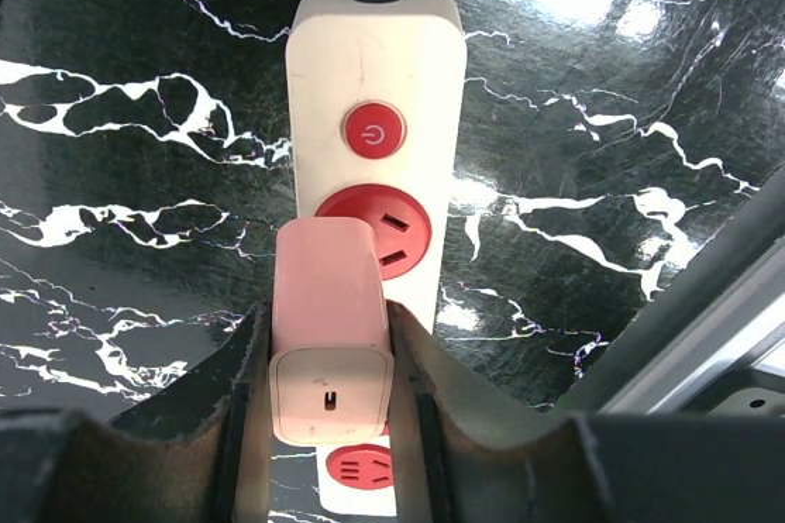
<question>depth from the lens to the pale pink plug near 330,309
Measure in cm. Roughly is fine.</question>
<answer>13 cm</answer>
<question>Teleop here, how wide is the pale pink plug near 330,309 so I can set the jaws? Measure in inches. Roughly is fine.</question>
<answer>1 in</answer>
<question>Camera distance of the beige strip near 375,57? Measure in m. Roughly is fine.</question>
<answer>0.14 m</answer>
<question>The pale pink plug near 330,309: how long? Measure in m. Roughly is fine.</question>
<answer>0.06 m</answer>
